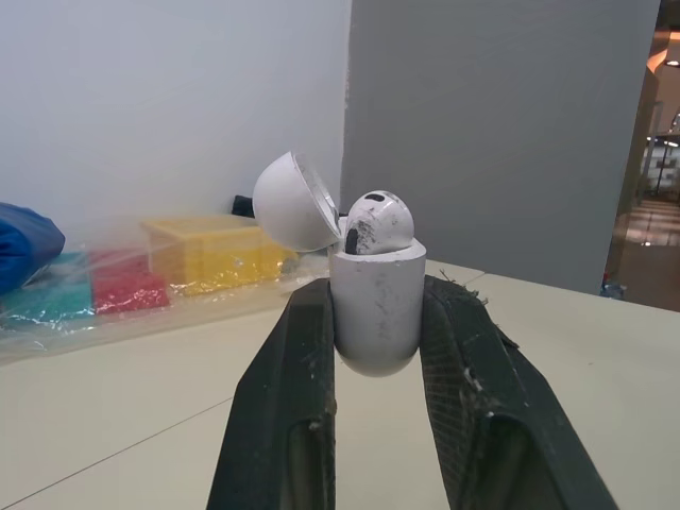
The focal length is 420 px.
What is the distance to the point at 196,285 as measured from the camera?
45.8 centimetres

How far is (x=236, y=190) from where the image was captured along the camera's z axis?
2.473ft

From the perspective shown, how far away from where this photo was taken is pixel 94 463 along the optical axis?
0.215 m

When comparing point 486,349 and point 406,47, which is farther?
point 406,47

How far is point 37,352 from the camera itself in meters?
0.316

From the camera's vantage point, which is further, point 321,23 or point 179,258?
point 321,23

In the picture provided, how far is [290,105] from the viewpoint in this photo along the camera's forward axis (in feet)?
2.669

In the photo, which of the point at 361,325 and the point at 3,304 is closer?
the point at 361,325

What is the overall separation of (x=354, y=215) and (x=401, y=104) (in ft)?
2.593

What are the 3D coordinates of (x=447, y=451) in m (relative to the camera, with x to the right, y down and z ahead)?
(0.018, 0.033, 0.070)

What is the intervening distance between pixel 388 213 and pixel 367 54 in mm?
855

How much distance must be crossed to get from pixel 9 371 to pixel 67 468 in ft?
0.420

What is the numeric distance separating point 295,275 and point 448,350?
0.466m

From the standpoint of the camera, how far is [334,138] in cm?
91.4

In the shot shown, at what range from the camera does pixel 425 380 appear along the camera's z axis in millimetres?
84

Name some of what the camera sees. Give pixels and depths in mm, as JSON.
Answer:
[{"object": "earbud case", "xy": [376, 309], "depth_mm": 81}, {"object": "lid", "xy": [292, 202], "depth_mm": 80}]

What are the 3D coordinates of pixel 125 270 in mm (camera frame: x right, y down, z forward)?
(-237, 15, 453)

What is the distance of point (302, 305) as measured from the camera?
82 millimetres
